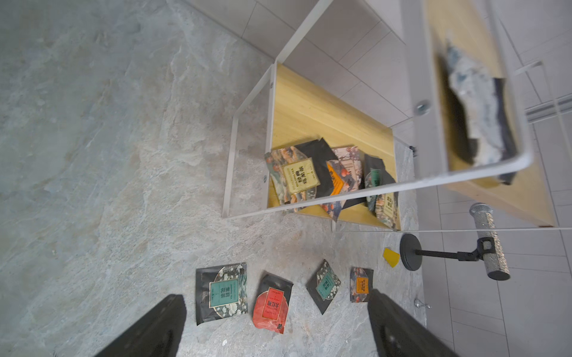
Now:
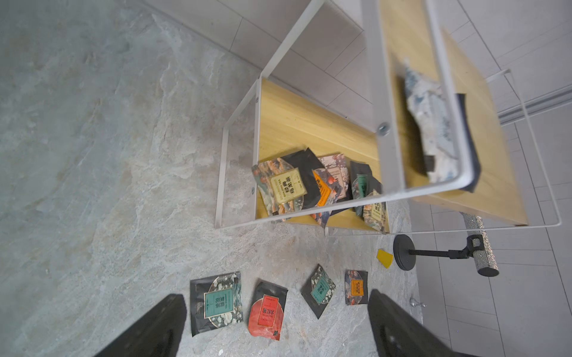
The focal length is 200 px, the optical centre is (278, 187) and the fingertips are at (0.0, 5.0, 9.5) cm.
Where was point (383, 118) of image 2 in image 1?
[422, 96]
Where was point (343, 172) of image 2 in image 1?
[356, 166]
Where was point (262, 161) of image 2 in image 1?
[275, 149]
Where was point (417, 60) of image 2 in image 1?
[457, 37]
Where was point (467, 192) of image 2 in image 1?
[503, 185]
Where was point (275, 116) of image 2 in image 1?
[289, 103]
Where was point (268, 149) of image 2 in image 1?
[282, 137]
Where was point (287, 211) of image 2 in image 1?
[299, 201]
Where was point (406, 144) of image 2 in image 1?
[447, 124]
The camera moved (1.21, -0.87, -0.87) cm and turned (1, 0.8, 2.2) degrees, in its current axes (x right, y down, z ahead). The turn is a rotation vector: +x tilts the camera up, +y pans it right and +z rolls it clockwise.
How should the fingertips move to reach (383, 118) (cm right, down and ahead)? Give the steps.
In image 1: (422, 96)
Lens distortion: small
Without the rotation = (422, 96) rotated by (-1, -0.8, -2.2) degrees = (413, 96)
Shift in x = 413 - 383 = 30 px
Pixels from centre = 413 - 278 = 135 px
Depth = (focal length * move right - pixels from centre * move ahead) / shift = (200 * 1.21 - 135 * (-0.87)) / 30 = (242 - (-117.45)) / 30 = 359.45 / 30 = 12.0 cm
Right of the camera: about 6.3 cm
Down from the camera: about -3.9 cm
Offset = (right, down, depth) - fingertips = (6.3, -3.9, 12.0) - (0.0, 5.0, 9.5) = (6.3, -8.9, 2.5) cm
Would closing now pinch that exact spot? no
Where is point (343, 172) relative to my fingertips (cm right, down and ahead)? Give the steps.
In image 1: (356, 166)
Lens distortion: small
Without the rotation = (356, 166) rotated by (-1, -0.8, -2.2) degrees = (352, 167)
Shift in x = 352 - 343 = 9 px, too small to triangulate
Depth: about 32.8 cm
Right of the camera: about 10.7 cm
Down from the camera: about -2.2 cm
Offset = (right, down, depth) - fingertips = (10.7, -2.2, 32.8) - (0.0, 5.0, 9.5) = (10.7, -7.2, 23.3) cm
Would closing now pinch that exact spot? no
